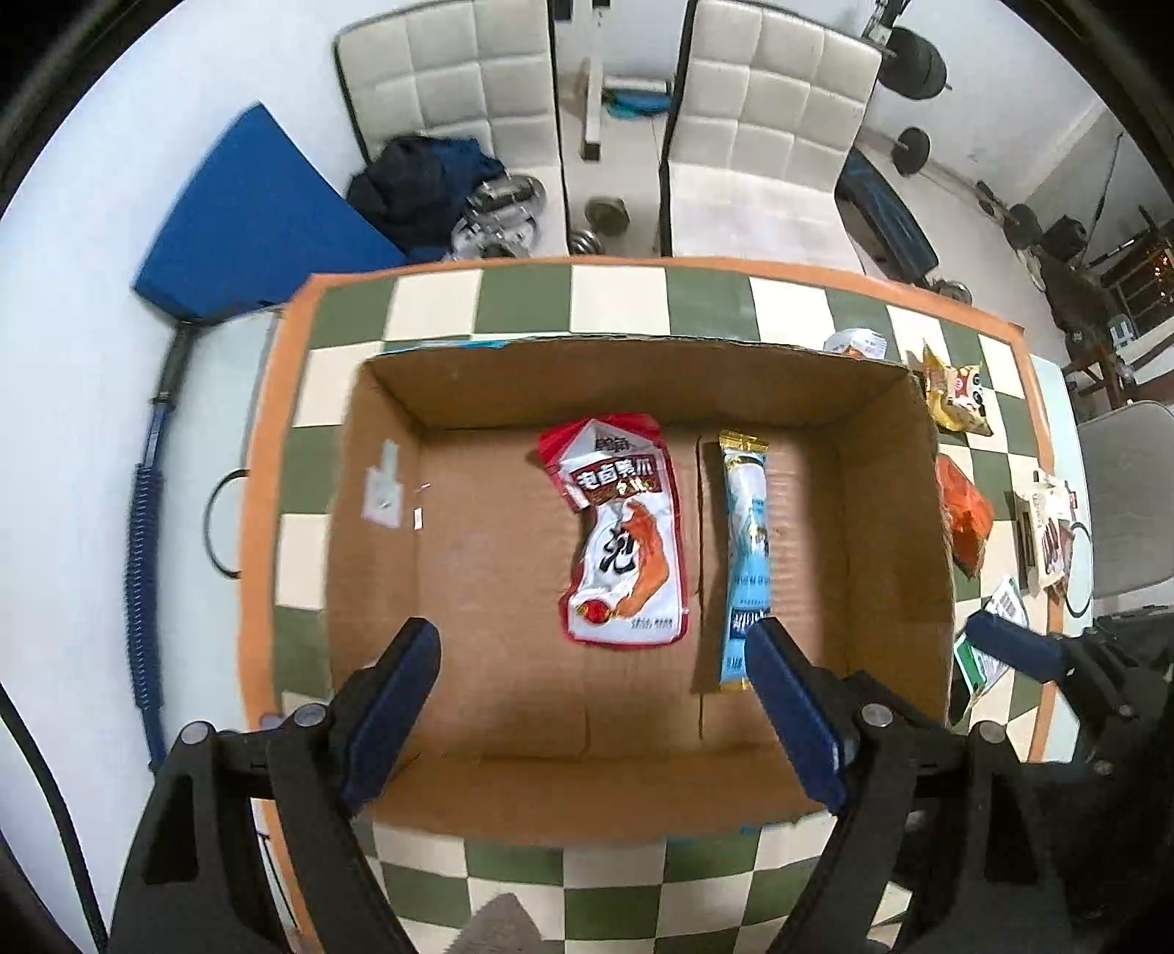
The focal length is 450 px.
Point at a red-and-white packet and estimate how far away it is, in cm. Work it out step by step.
Position in the image: (609, 465)
Edge pixels: (600, 417), (631, 646)
Size in pixels = sqrt((631 - 600)^2 + (646 - 417)^2) = 231 px
Real size ≈ 14.6 cm
Distance = focal length * real size / size in pixels = 450 * 14.6 / 231 = 28.4 cm
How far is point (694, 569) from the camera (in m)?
0.297
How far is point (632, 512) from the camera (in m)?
0.292
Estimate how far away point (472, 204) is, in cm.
68.3
